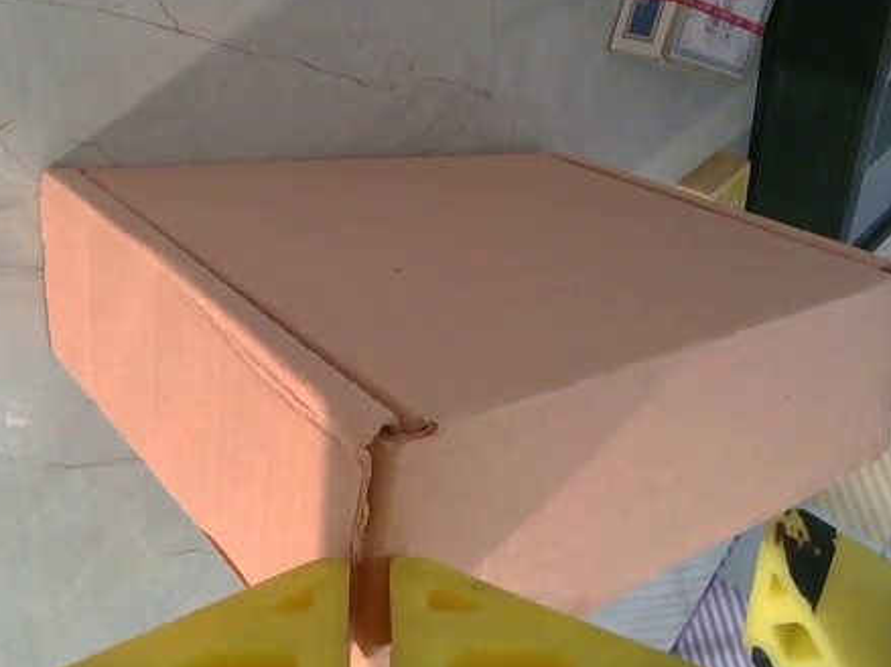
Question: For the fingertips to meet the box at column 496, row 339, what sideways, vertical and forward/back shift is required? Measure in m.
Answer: right by 0.018 meters, then up by 0.017 meters, then forward by 0.032 meters

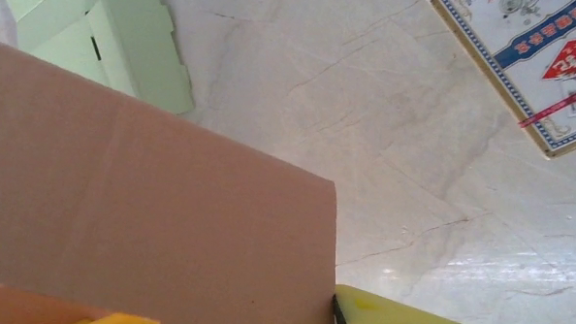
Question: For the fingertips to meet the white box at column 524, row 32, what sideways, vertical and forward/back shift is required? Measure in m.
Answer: right by 0.104 meters, then up by 0.052 meters, then forward by 0.092 meters

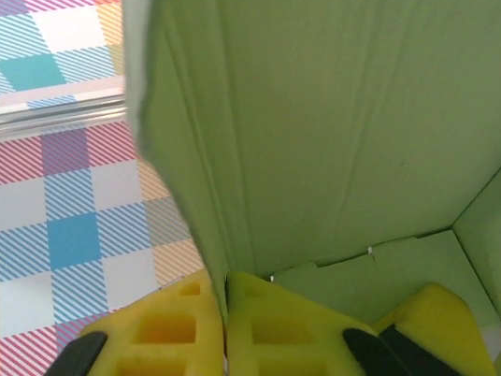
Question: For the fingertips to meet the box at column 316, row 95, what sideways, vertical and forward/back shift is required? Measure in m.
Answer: right by 0.022 meters, then up by 0.046 meters, then forward by 0.016 meters

